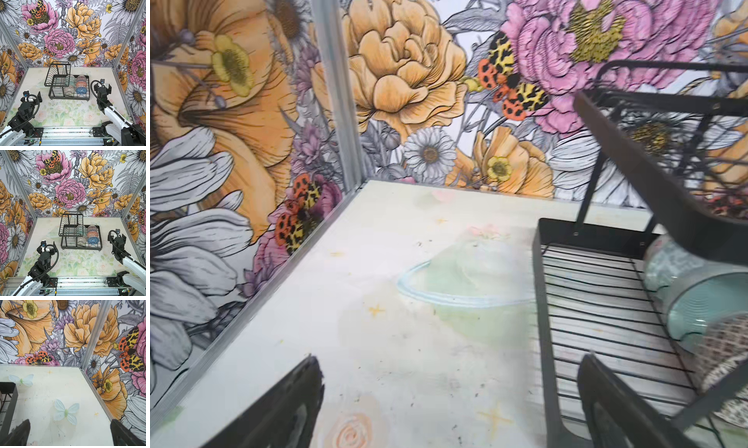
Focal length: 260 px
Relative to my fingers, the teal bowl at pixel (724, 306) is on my right.
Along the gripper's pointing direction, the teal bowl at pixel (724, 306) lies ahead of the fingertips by 0.15 metres.
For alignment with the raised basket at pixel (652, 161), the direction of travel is right.
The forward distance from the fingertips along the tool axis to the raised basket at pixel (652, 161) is 0.07 metres.
